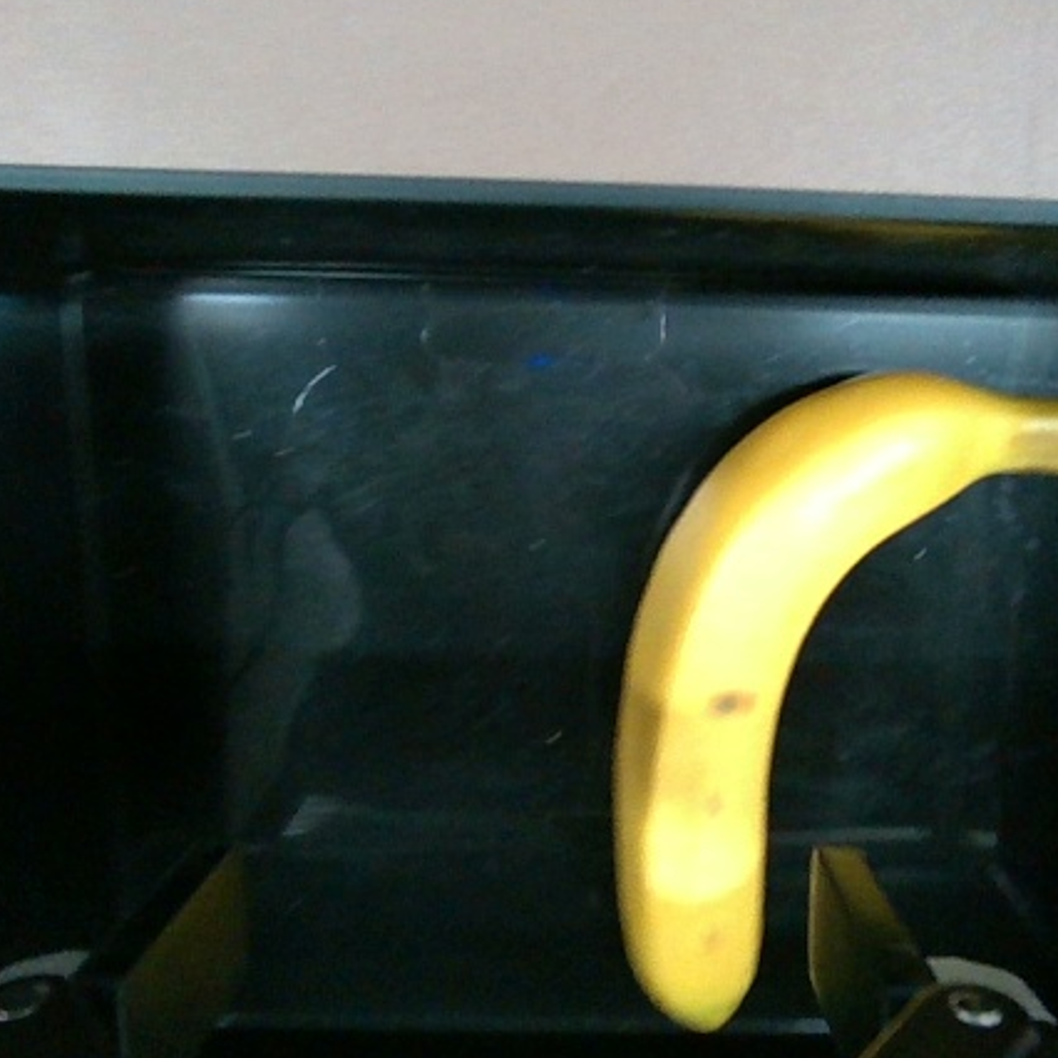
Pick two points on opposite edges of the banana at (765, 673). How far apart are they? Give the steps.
Real span ≈ 15.2 cm
Edges: (618, 897), (958, 381)
Span in the image = √((958 - 618)² + (897 - 381)²) = 618 px
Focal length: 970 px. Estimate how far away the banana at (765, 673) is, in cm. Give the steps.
Depth = focal length × real span / span in the image = 970 × 15.2 / 618 = 23.9 cm
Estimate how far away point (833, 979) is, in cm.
13.5
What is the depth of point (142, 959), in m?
0.12
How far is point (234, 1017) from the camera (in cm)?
28.4
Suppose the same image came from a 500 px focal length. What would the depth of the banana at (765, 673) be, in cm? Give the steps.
Depth = focal length × real span / span in the image = 500 × 15.2 / 618 = 12.3 cm
